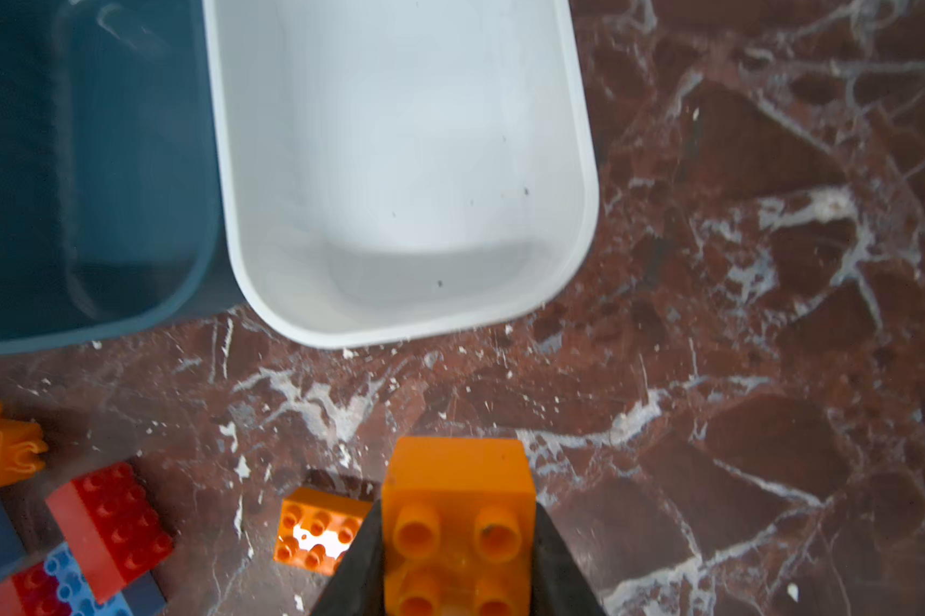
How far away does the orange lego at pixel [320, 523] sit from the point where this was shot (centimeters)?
Roughly 19.8 cm.
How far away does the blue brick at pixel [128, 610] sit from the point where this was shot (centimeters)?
Roughly 21.0 cm.
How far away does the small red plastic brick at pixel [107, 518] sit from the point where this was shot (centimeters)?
Roughly 20.7 cm.
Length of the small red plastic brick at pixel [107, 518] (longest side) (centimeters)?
Roughly 6.3 cm.
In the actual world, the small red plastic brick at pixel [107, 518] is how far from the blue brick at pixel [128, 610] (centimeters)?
Roughly 5.3 cm.
